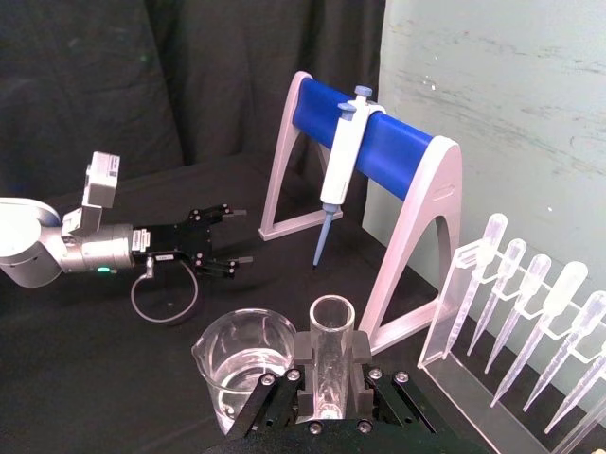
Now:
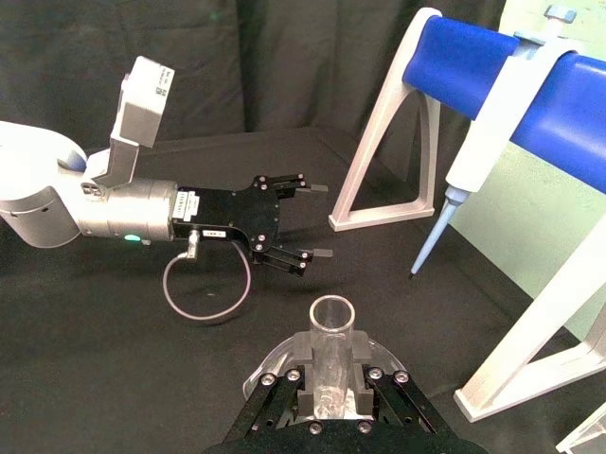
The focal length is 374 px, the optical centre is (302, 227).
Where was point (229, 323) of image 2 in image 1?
[186, 323]
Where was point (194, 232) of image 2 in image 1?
[149, 258]
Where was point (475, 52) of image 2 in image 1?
[331, 107]
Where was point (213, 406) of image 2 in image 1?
[180, 380]
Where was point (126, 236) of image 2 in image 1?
[98, 269]
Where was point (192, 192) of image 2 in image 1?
[144, 229]
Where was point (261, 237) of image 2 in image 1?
[199, 255]
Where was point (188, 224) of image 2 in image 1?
[144, 253]
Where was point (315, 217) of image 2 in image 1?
[248, 231]
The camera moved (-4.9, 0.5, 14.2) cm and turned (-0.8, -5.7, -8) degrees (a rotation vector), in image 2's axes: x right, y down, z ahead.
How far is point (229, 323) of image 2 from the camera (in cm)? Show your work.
Same point in image 1: (186, 323)
Lens distortion: small
With the camera's turn undone = (186, 323) rotated by (0.8, 5.7, 8) degrees = (215, 301)
Shift in y = 301 - 323 = -22 px
Pixels from centre = 301 - 227 = 74 px
Depth = (focal length × move down - pixels from centre × move ahead) / shift = (374 × 0.5 - 74 × 14.2) / (-22) = (187 - 1050.8) / (-22) = -863.8 / (-22) = 39.3 cm
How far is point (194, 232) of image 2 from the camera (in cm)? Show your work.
Same point in image 1: (149, 258)
Lens distortion: small
With the camera's turn undone = (149, 258) rotated by (0.8, 5.7, 8) degrees = (189, 233)
Shift in x = 189 - 194 = -5 px, too small to triangulate
Depth ≈ 33.9 cm
